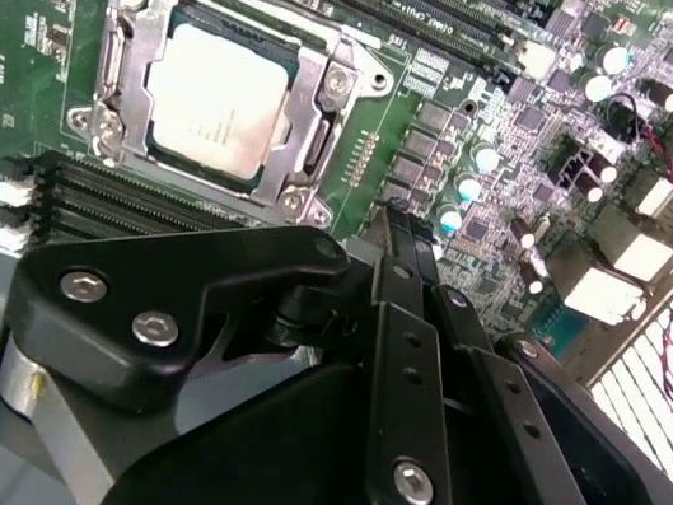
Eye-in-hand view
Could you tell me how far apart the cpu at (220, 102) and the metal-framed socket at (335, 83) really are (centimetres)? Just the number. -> 3.9
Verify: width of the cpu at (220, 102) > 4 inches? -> no
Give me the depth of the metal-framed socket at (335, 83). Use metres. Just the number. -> 0.167
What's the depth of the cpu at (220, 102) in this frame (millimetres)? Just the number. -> 169
